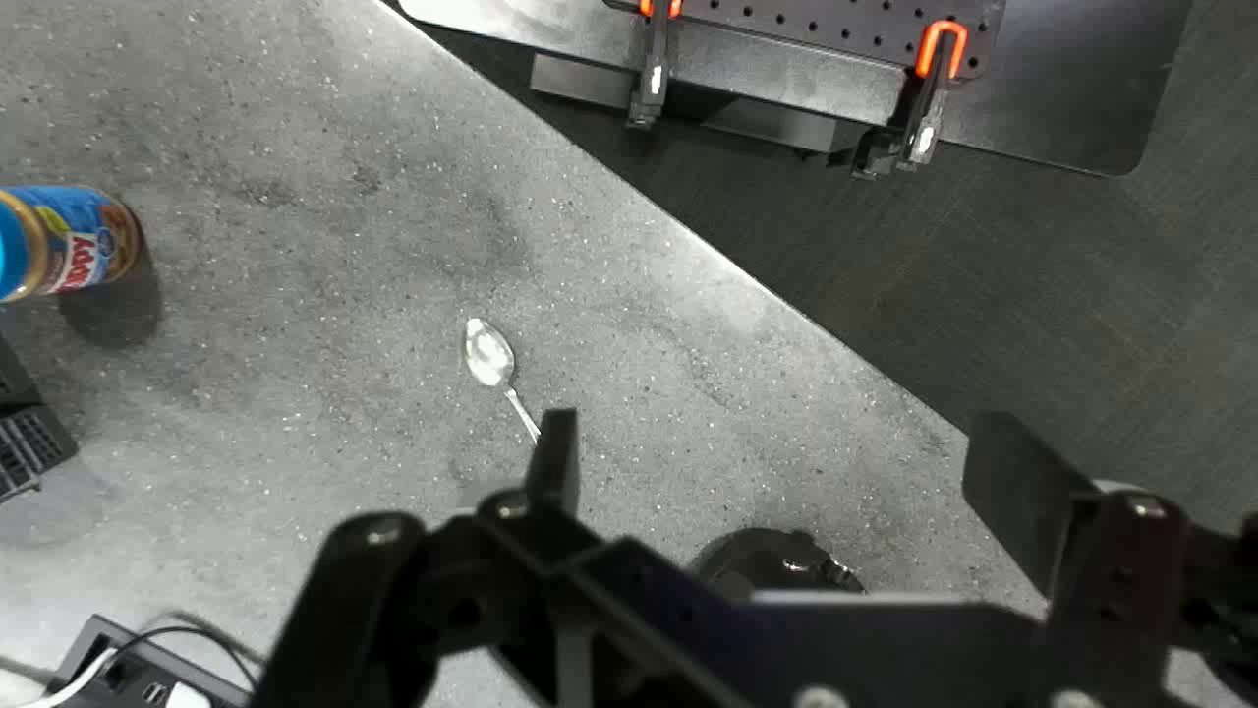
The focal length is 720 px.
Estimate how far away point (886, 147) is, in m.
0.612
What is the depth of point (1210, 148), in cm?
157.4
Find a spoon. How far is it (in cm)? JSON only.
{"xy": [486, 350], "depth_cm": 58.8}
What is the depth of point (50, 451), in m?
0.553
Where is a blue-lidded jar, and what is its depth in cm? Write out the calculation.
Pixel: (67, 227)
Edges: (70, 186), (70, 289)
Size in the image = 289 - 186 = 103 px
Physical size: about 7.2 cm
Depth = focal length * physical size / size in the image = 720 * 7.2 / 103 = 50.3 cm
